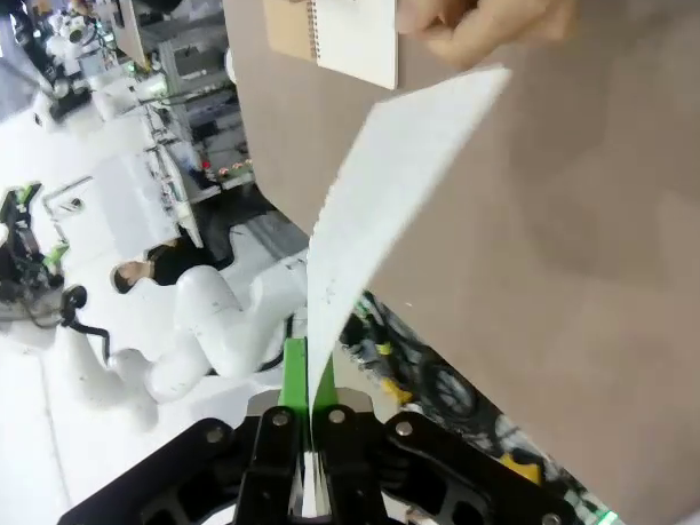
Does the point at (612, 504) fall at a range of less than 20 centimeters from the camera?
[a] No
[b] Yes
a

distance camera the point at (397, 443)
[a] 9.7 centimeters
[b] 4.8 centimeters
a

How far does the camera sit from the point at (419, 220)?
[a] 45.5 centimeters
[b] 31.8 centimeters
a

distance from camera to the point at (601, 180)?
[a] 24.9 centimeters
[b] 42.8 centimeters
a

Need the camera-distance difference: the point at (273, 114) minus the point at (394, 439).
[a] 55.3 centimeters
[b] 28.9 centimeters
a

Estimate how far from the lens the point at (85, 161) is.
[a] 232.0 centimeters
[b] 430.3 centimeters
a

